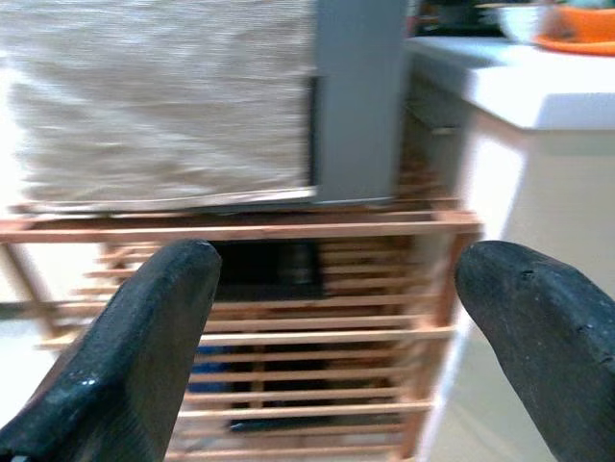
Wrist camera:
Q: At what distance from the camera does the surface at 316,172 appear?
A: 17.4 inches
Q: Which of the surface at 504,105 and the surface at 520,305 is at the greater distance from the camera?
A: the surface at 504,105
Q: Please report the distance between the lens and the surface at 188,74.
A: 15.4 inches
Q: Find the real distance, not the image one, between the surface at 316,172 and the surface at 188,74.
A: 6.6 inches
